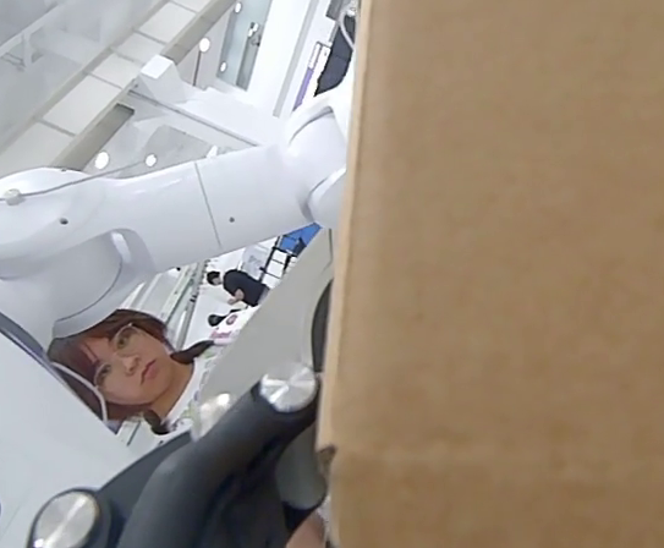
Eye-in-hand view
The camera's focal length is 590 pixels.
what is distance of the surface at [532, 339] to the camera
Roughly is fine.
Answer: 0.06 m from the camera.
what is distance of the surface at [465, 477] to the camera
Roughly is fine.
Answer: 0.05 m from the camera.
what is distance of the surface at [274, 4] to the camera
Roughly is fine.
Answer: 6.05 m from the camera.
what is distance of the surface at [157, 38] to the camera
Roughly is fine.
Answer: 5.79 m from the camera.
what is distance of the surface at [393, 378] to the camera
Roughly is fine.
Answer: 0.06 m from the camera.
